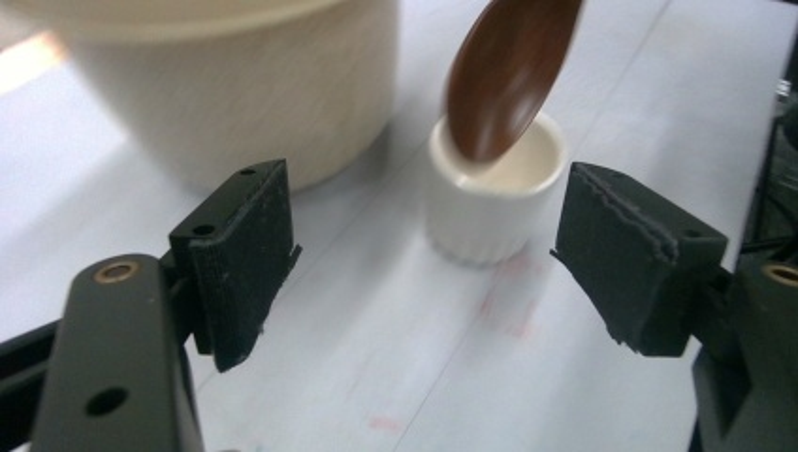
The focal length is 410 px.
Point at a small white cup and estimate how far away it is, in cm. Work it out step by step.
Location: (482, 196)
Opposite edges: (426, 188), (546, 188)
Size in the image = 546 - 426 = 120 px
True size: about 5.7 cm
Distance = focal length * true size / size in the image = 410 * 5.7 / 120 = 19.5 cm
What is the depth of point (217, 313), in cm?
7.9
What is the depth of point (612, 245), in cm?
9.1
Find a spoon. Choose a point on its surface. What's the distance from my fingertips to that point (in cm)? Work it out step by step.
Where the fingertips would meet: at (417, 208), depth: about 10.8 cm
Spoon: at (510, 55), depth: about 16.7 cm
Forward = object depth - fingertip depth = 16.7 - 10.8 = 5.9 cm
Right of the fingertips: about 4.1 cm
Down from the fingertips: about -6.6 cm
Distance = sqrt(forward^2 + right^2 + down^2) = sqrt(5.9^2 + 4.1^2 + (-6.6)^2) = 9.8 cm
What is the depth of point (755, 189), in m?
0.27
